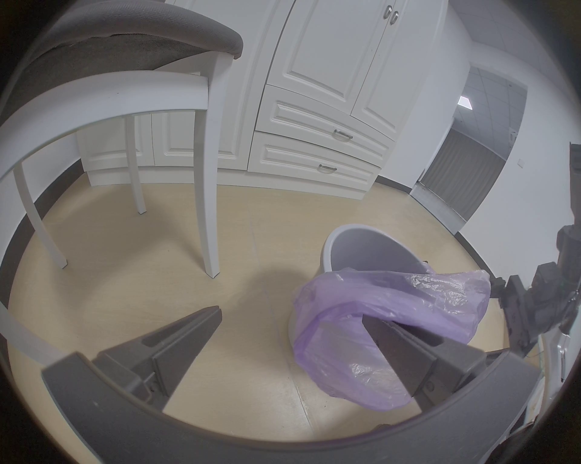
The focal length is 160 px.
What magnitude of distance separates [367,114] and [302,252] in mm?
721

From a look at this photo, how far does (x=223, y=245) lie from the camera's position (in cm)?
43.9

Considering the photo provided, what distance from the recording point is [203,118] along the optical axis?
14.2cm

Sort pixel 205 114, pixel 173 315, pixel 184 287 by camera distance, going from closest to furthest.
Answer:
pixel 205 114, pixel 173 315, pixel 184 287

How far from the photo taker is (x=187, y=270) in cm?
34.5

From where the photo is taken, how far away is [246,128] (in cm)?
52.5

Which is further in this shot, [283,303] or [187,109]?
[283,303]

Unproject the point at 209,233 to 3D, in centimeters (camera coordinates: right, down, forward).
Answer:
(-14.5, 0.2, 26.3)

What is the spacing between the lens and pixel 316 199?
82.7 cm

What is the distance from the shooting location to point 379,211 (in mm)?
1005

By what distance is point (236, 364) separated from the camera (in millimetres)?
235

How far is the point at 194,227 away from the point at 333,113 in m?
0.708

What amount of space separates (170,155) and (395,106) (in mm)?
1101

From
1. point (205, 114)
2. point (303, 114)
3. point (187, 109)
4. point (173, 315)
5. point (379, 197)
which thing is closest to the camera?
point (187, 109)

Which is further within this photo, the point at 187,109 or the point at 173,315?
the point at 173,315

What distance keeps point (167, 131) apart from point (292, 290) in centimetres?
70.3

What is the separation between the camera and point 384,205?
113.8 centimetres

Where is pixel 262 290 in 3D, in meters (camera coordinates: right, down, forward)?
(-0.070, 0.145, 0.374)

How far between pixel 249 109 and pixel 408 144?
6.163 ft

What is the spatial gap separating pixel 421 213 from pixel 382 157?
3.964 ft

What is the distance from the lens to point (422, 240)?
92.8 cm

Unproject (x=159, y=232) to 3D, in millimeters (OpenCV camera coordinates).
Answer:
(-402, -1, 391)

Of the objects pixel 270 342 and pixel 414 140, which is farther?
pixel 414 140
